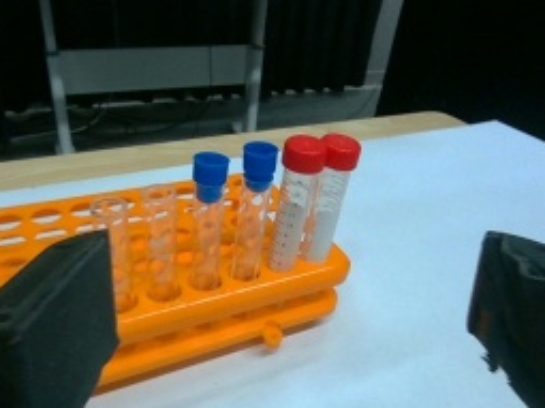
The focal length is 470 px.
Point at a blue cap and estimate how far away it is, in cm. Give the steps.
Position in the image: (261, 152)
Edges: (260, 142), (260, 191)
Apparent size = 191 - 142 = 49 px
Physical size ≈ 2.3 cm
Distance = focal length * physical size / apparent size = 470 * 2.3 / 49 = 22.1 cm
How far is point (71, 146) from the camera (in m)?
1.692
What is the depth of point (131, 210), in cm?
29.4
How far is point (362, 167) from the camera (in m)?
0.488
